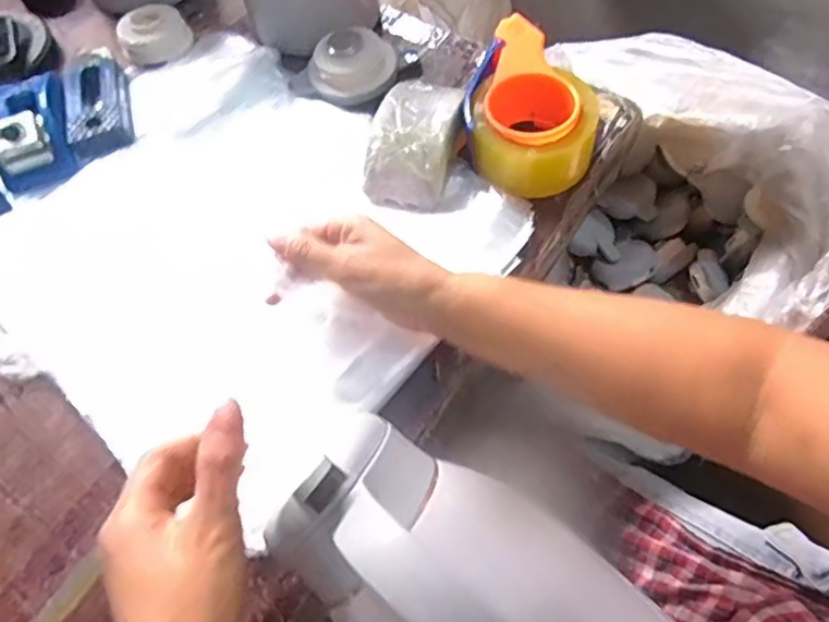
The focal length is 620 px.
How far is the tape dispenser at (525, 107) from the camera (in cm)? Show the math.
Endpoints: (522, 16), (524, 199)
Actual size: about 16.1 cm
Apparent size = sqrt((524 - 522)^2 + (199 - 16)^2) = 183 px
Depth = focal length * actual size / apparent size = 620 * 16.1 / 183 = 54.5 cm
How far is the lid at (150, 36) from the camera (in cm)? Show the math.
Endpoints: (116, 36), (194, 36)
Actual size: about 8.1 cm
Apparent size = 194 - 116 = 78 px
Depth = focal length * actual size / apparent size = 620 * 8.1 / 78 = 64.4 cm
